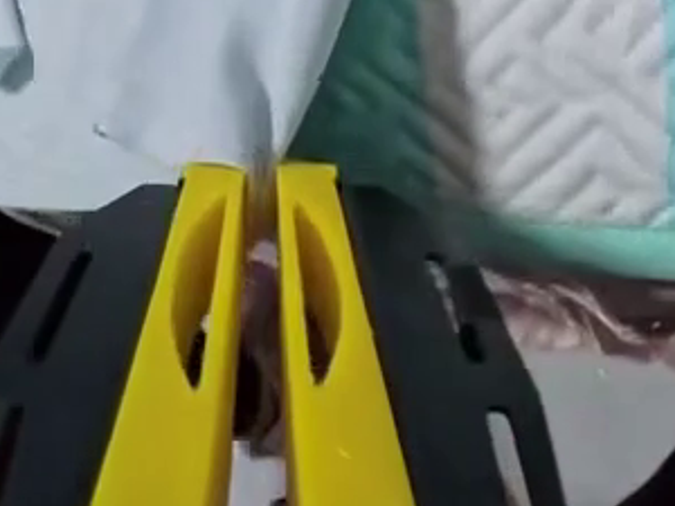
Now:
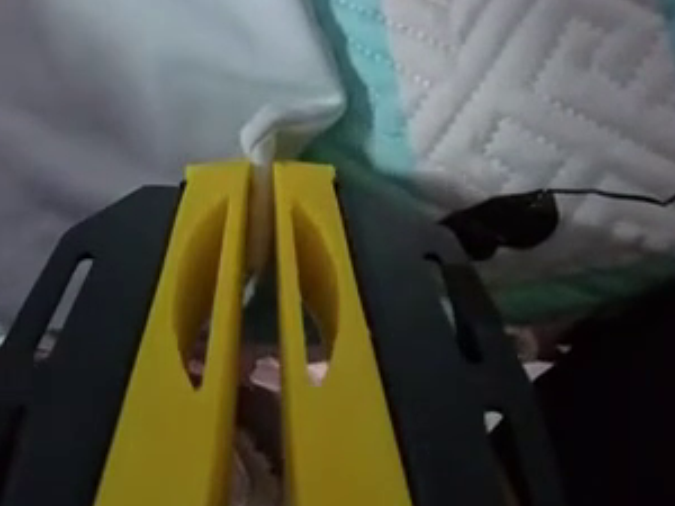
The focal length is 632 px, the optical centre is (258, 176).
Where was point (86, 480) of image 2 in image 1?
on the gripper
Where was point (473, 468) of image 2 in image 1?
on the gripper
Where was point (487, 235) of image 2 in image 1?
out of view
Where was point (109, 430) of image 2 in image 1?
on the gripper
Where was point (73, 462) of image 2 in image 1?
on the gripper
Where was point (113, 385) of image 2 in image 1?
on the gripper
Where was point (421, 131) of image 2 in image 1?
out of view
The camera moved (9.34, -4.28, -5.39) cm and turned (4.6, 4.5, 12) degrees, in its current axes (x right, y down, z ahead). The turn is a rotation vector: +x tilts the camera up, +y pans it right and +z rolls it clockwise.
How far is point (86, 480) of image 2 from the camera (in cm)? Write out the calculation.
In image 1: it moves with the camera, so can't triangulate
Depth ~ 6.4 cm
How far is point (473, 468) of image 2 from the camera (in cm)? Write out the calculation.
In image 1: it moves with the camera, so can't triangulate
Depth ~ 6.5 cm
